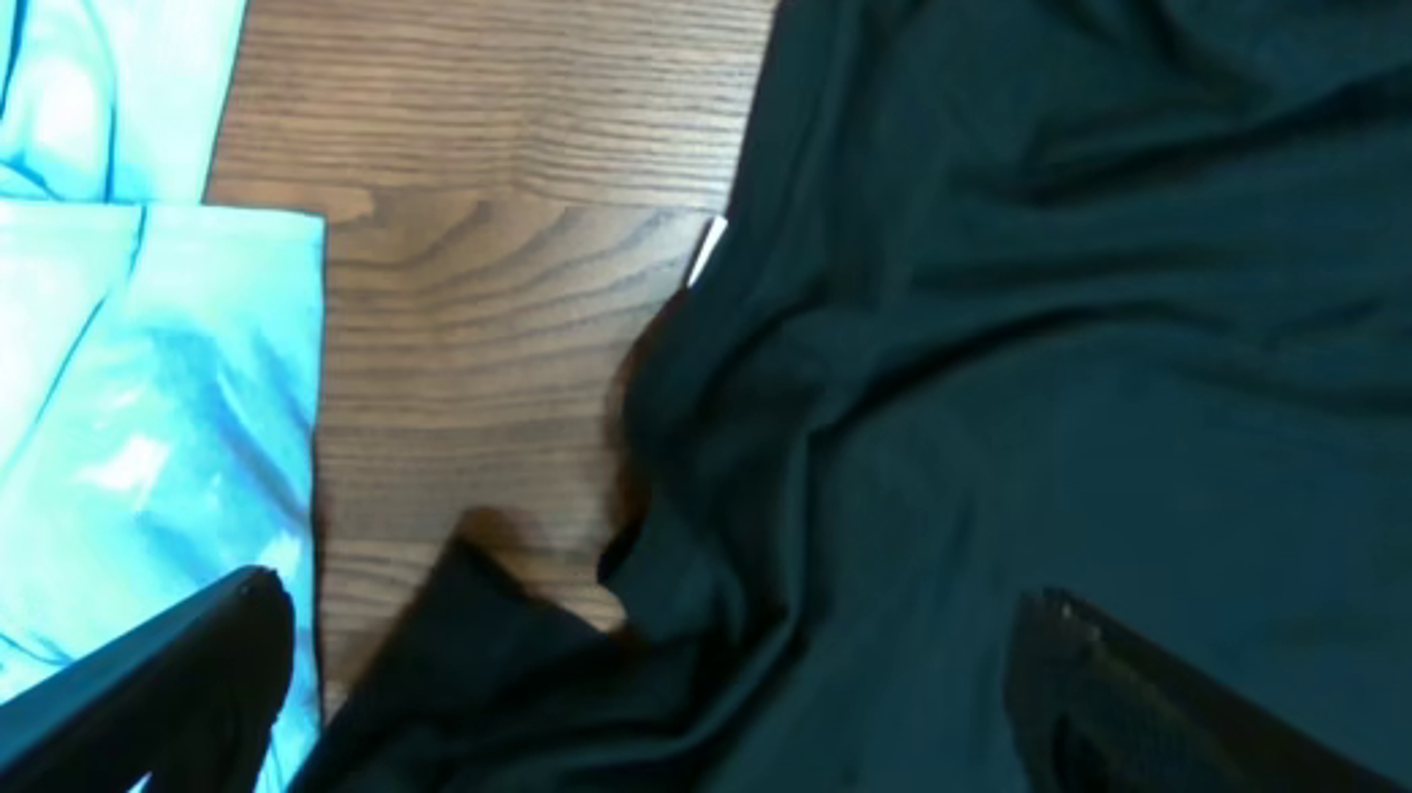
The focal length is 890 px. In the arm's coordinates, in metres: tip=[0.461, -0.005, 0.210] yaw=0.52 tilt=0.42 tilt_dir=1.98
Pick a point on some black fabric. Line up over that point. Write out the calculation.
Black fabric: at (1090, 346)
Going straight down, the gripper lands at: (621, 380)
Offset right in the picture ≈ 0.166 m
Offset up in the picture ≈ 0.014 m
Picture right, in the arm's axes = (cos(yaw), sin(yaw)) = (cos(0.52), sin(0.52)) = (0.868, 0.497)
Picture up, in the arm's axes = (-sin(yaw), cos(yaw)) = (-0.497, 0.868)
Move = offset right × picture right + offset up × picture up = 0.166 × (0.868, 0.497) + 0.014 × (-0.497, 0.868) = (0.137, 0.095) m
Goal = tip + move = (0.461, -0.005) + (0.137, 0.095) = (0.598, 0.090) m
Length of the move = √(0.137² + 0.095²) = 0.167 m
Lined up already (within 0.02 m)? 0.167 ≥ 0.02, so no
